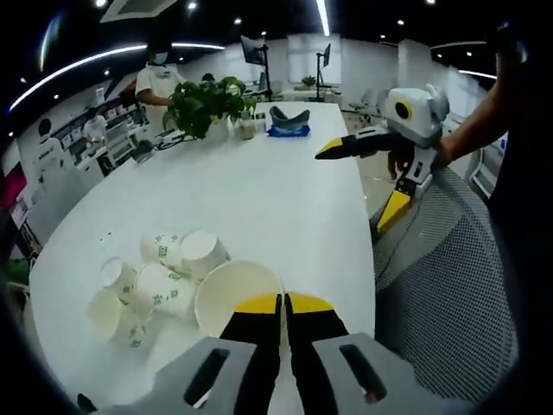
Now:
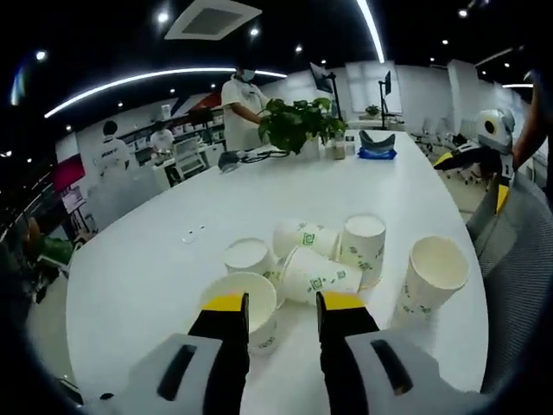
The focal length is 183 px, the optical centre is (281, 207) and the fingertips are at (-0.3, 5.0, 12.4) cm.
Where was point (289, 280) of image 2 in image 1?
[141, 295]
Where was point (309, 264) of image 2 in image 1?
[152, 282]
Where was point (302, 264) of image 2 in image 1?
[147, 282]
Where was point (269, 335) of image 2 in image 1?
[130, 339]
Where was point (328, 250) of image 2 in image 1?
[179, 261]
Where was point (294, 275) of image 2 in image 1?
[142, 291]
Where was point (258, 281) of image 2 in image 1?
[112, 299]
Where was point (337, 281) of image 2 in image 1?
[170, 299]
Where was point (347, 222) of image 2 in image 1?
[182, 241]
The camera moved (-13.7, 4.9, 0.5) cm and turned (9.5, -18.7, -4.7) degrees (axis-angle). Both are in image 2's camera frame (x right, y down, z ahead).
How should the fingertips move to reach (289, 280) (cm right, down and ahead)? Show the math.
Match in image 1: (141, 295)
Lens distortion: too large to triangulate
Depth by eye ≈ 18.6 cm
Right of the camera ≈ 1.0 cm
Down from the camera ≈ 7.9 cm
Offset = (right, down, depth) - fingertips = (1.0, 7.9, 18.6) - (-0.3, 5.0, 12.4) = (1.3, 2.9, 6.2) cm
Would closing now pinch that exact spot? no
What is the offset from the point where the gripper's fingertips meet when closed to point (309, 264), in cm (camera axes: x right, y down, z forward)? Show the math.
Match in image 1: (152, 282)
Lens distortion: too large to triangulate
Depth by eye ≈ 19.2 cm
Right of the camera ≈ 3.2 cm
Down from the camera ≈ 6.3 cm
Offset = (right, down, depth) - fingertips = (3.2, 6.3, 19.2) - (-0.3, 5.0, 12.4) = (3.5, 1.3, 6.8) cm
Would closing now pinch that exact spot? no
